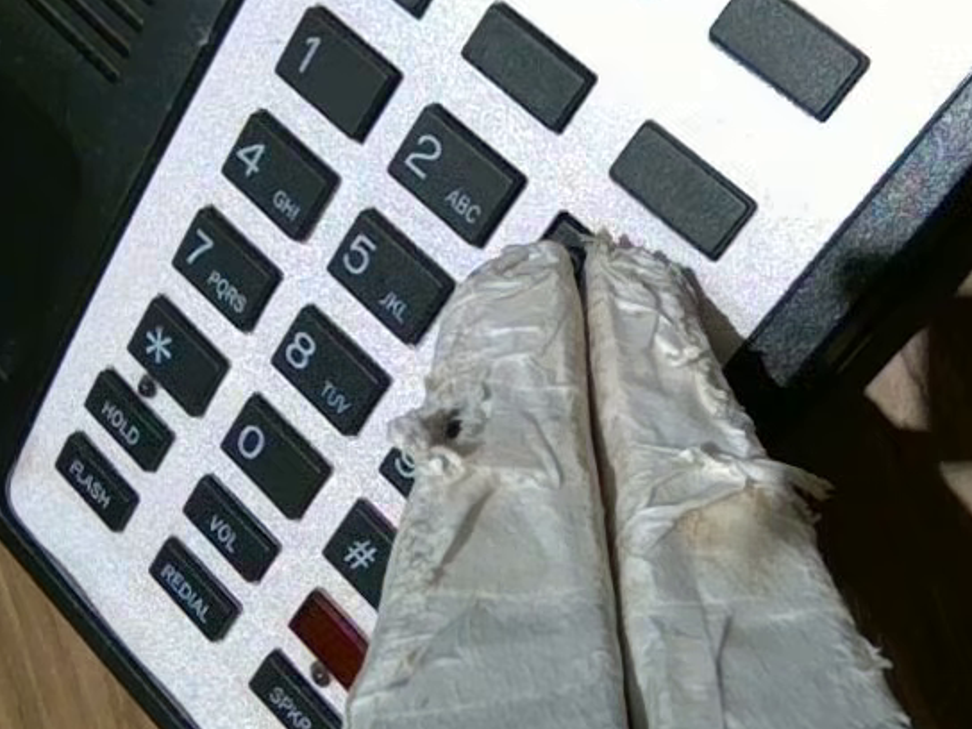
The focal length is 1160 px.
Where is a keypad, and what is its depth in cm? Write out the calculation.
Pixel: (460, 179)
Opposite edges: (407, 136), (503, 214)
Size in pixels = √((503 − 407)² + (214 − 136)²) = 124 px
True size ≈ 1.5 cm
Distance from the camera = focal length × true size ÷ size in pixels = 1160 × 1.5 ÷ 124 = 14.0 cm
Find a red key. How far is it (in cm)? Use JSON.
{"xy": [324, 629], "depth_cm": 15.1}
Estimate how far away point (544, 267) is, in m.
0.12
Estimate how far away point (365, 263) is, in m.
0.14
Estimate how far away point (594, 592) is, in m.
0.08
